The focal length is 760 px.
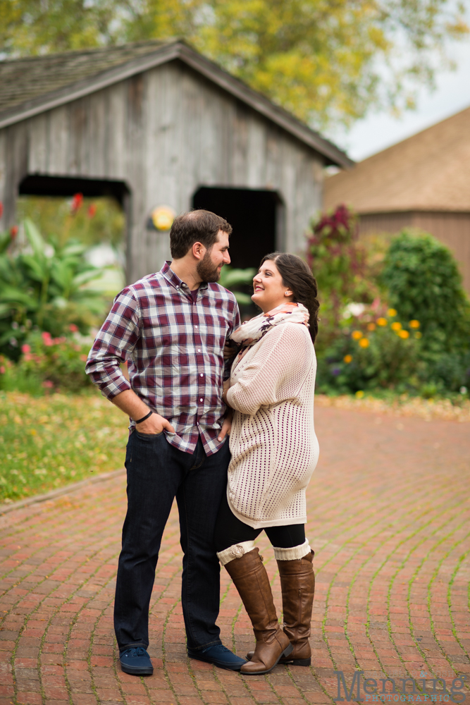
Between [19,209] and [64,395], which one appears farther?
[19,209]

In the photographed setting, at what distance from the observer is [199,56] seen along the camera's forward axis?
1276cm

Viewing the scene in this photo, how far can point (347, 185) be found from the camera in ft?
100

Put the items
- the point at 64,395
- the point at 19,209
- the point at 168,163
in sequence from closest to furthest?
1. the point at 64,395
2. the point at 168,163
3. the point at 19,209

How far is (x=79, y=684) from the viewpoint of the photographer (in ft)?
10.2

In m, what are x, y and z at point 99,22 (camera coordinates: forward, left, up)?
(28.53, 5.07, 12.34)

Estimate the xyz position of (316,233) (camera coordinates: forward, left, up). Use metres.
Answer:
(13.38, -1.44, 2.10)

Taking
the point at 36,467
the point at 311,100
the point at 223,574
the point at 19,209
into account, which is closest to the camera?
the point at 223,574

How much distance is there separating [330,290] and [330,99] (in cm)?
1580

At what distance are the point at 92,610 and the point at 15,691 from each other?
93 cm

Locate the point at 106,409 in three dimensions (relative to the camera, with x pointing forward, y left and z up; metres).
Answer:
(8.99, 1.52, -0.67)

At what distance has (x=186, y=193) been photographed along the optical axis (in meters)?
13.2

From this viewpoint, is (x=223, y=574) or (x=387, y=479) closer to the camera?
(x=223, y=574)

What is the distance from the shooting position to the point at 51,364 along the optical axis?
1019 cm

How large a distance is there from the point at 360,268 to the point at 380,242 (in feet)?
23.8

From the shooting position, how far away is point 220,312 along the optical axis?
3.39 metres

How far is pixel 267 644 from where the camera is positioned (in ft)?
11.0

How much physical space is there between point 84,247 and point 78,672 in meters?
9.34

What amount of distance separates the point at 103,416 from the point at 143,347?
18.0 ft

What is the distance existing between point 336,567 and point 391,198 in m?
23.5

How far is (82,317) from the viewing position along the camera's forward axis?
11125mm

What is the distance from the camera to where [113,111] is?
1244 cm

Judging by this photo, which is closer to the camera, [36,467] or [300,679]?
[300,679]
